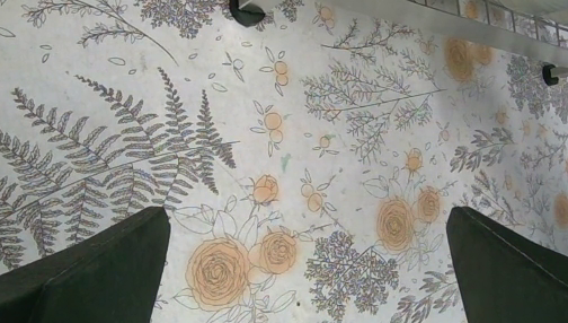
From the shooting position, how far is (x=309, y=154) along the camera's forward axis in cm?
32.5

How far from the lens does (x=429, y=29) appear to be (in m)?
0.403

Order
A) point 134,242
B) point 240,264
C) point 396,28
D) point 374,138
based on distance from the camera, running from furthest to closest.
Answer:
point 396,28, point 374,138, point 240,264, point 134,242

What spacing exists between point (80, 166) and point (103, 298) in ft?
0.516

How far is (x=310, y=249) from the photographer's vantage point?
318mm

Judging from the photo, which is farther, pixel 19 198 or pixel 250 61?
pixel 250 61

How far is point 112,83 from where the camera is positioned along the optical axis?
25.9cm

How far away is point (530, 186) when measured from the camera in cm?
47.3

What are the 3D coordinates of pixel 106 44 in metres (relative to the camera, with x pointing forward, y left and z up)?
(0.259, 0.093, 0.061)

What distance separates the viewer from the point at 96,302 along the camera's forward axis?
10.2 cm

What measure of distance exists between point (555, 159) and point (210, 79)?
40.3 cm

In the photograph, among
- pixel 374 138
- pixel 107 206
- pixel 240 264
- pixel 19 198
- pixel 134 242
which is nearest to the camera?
pixel 134 242

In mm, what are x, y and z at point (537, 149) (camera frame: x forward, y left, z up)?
(487, -265, 12)

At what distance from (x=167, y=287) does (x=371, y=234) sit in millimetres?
151

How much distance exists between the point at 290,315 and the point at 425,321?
128 millimetres

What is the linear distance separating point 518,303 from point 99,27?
0.238 meters

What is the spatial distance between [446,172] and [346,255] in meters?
0.129

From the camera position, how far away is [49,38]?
0.802ft

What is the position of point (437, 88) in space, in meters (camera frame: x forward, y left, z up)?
(0.406, -0.132, 0.062)

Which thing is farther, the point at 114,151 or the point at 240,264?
the point at 240,264

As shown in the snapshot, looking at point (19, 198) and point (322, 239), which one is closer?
point (19, 198)

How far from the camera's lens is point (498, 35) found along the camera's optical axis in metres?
0.412

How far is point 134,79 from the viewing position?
0.871 feet
